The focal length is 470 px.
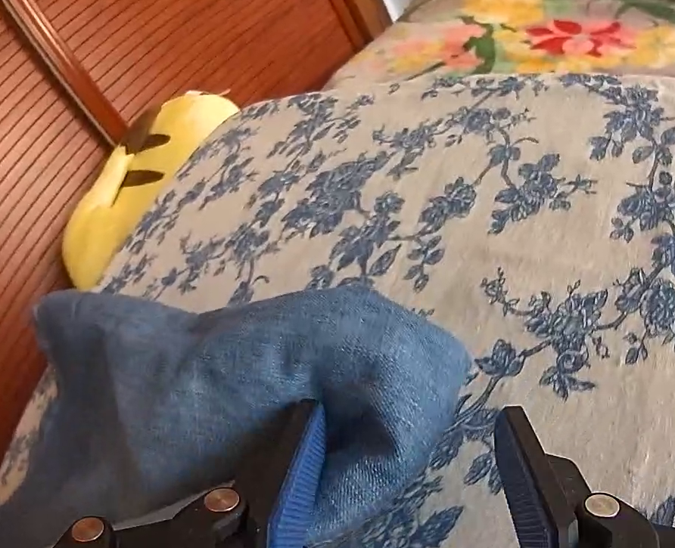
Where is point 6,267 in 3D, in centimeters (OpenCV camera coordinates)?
(-57.5, -1.7, 65.5)

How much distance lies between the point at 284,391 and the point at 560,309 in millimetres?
108

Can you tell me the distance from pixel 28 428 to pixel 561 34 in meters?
1.04

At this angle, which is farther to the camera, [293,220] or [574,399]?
[293,220]

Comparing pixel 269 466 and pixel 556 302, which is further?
pixel 556 302

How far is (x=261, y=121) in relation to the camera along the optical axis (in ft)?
1.28

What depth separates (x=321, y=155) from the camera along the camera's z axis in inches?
11.96

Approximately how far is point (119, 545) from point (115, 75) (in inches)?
33.46

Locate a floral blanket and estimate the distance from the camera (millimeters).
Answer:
(647, 34), 671 millimeters

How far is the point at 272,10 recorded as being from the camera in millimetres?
946

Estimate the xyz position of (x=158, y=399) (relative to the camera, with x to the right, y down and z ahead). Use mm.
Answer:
(-54, 36, 128)

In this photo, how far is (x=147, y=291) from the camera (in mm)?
311

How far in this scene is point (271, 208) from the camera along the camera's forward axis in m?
0.29

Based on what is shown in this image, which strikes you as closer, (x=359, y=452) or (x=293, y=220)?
(x=359, y=452)

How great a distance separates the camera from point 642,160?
18.0 cm

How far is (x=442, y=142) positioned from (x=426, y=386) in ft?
0.59

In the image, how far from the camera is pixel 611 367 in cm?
13.6

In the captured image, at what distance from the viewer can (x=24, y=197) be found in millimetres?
666
